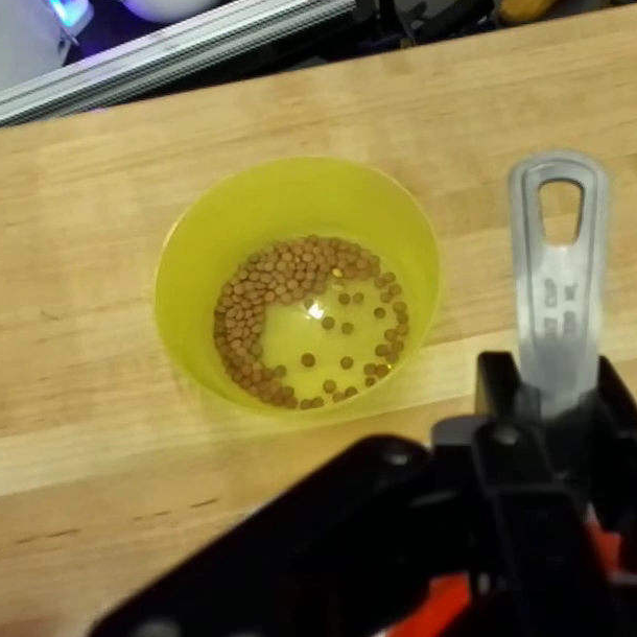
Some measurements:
[INFO] the measuring cup at (561, 320) grasp width (mm): 17
[INFO] longest side of the measuring cup at (561, 320) (mm): 51
[INFO] the measuring cup at (561, 320) depth (from camera) (mm): 148
